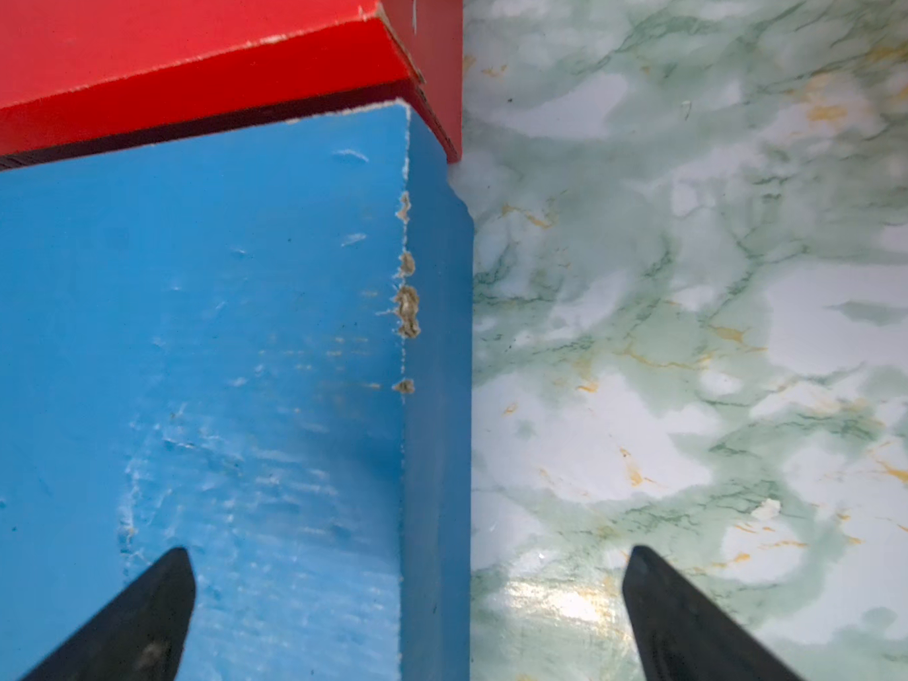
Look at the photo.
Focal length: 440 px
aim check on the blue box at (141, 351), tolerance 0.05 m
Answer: No
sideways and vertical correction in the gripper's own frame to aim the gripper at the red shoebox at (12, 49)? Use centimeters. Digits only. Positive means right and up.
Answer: -16.0, 10.0
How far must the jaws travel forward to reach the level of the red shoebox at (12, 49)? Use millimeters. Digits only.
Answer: 144
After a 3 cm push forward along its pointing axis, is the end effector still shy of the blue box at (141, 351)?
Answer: Yes
